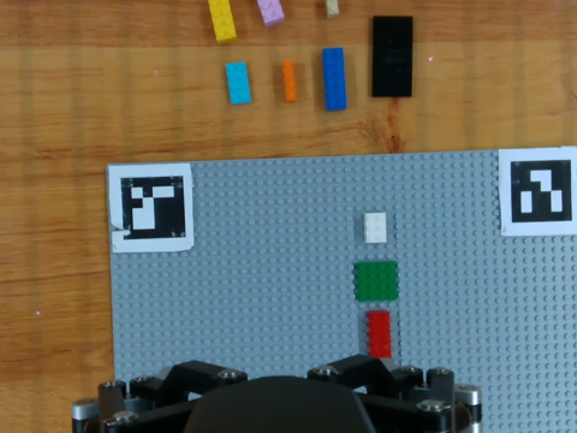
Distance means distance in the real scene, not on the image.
Going straight from the point at 439,231 to the point at 273,132 covers 158 mm.
From the point at 256,194 to the point at 134,339 it is 155 mm.
The depth at the point at 273,132 is 445 mm.
